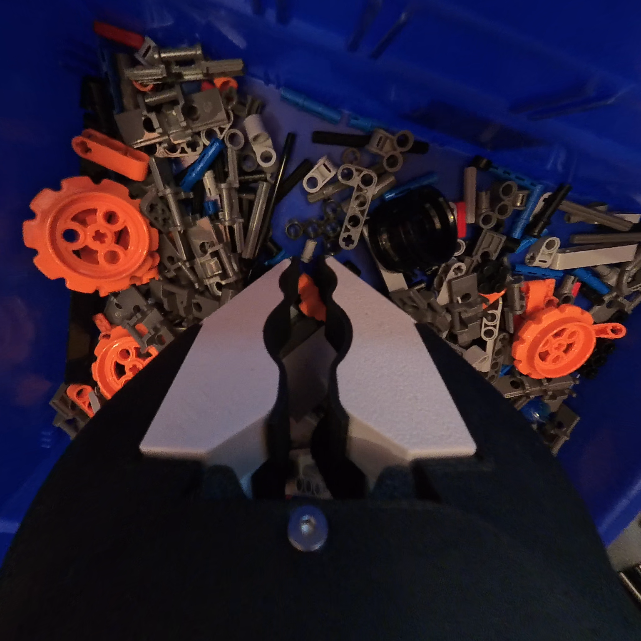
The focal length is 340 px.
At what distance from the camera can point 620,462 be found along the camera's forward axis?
17.4cm

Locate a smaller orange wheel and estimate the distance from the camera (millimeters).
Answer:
(555, 346), 164 millimeters

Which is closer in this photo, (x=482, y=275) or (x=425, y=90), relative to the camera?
(x=425, y=90)

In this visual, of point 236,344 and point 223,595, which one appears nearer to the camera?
point 223,595

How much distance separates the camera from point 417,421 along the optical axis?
7.1 centimetres

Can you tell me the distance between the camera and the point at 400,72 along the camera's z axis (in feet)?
0.27

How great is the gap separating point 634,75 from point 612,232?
0.404 feet

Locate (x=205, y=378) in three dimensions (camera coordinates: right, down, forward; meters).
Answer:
(-0.027, 0.013, 0.078)

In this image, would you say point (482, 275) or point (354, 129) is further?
point (482, 275)

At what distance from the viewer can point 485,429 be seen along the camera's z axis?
2.76 inches

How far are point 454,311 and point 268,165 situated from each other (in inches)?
3.96

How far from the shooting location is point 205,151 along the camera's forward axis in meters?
0.12

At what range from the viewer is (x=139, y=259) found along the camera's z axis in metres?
0.12

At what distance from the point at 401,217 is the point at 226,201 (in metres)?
0.07

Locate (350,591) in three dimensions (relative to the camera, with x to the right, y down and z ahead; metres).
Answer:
(0.004, 0.034, 0.046)

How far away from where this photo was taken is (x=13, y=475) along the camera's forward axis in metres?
0.14

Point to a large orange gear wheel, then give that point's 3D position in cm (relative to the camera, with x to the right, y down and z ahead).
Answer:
(89,234), at (-8.0, -3.0, 11.0)

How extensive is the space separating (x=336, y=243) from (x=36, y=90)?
0.357 ft

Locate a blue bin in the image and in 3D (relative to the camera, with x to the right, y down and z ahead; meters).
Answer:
(473, 24), at (0.028, -0.055, 0.058)

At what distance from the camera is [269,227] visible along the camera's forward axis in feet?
0.45
